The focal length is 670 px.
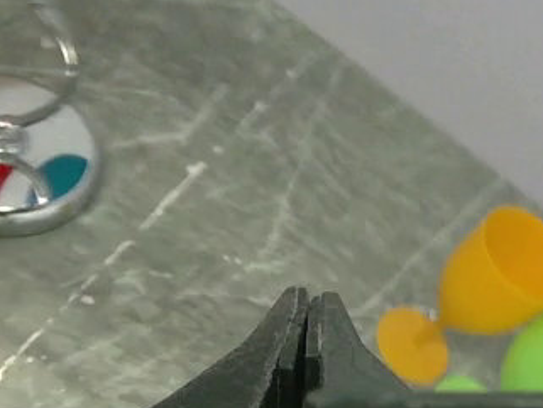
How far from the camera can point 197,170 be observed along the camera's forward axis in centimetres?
61.4

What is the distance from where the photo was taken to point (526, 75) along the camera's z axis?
2.304 ft

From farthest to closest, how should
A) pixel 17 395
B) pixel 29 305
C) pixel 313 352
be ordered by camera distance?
1. pixel 29 305
2. pixel 17 395
3. pixel 313 352

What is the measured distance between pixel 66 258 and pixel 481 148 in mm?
501

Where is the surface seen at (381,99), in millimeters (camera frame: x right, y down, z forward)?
(130, -123, 780)

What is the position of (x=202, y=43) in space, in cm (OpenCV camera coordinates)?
(-7.1, -16.8, 71.3)

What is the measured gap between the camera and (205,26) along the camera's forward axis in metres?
0.728

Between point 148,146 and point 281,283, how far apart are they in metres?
0.171

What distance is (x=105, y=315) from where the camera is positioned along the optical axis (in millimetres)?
504

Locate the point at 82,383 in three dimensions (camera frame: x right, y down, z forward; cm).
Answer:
(-13.0, 12.4, 47.0)

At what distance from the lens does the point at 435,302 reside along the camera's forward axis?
63.6 centimetres

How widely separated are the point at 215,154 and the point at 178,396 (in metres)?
0.552

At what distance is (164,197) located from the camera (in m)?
0.584

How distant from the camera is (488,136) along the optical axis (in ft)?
2.536

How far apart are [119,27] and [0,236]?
265mm

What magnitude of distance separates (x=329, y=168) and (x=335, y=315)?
56.2cm

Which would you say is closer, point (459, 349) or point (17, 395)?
point (17, 395)

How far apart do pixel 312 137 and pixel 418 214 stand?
13.8 centimetres

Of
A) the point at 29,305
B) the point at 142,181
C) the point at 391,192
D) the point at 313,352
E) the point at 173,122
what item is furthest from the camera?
the point at 391,192

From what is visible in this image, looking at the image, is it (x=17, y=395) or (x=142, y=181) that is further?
(x=142, y=181)

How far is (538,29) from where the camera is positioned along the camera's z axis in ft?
2.185

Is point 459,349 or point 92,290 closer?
point 92,290

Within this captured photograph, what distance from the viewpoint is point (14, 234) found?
1.674ft
